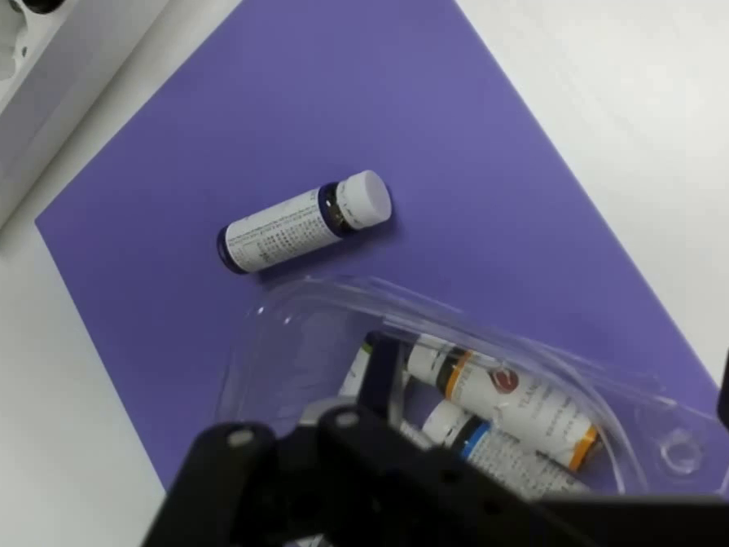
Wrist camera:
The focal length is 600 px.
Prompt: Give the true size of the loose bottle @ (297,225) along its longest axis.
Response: 8.3 cm

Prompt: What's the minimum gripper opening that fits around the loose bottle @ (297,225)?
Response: 2.5 cm

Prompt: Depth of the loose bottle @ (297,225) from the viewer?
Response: 25.6 cm

